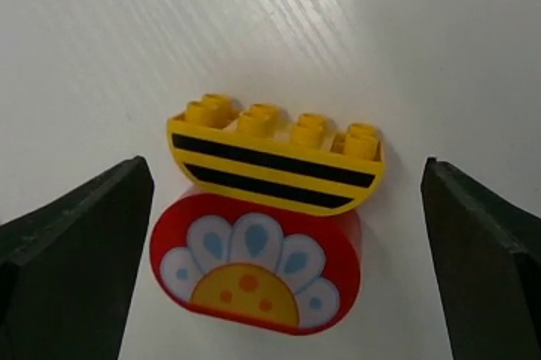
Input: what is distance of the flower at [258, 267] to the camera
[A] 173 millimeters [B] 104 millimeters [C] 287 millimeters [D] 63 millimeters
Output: [A]
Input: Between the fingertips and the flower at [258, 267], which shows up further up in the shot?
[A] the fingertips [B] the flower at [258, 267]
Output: [A]
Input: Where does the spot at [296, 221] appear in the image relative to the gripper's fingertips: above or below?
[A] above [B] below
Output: [B]
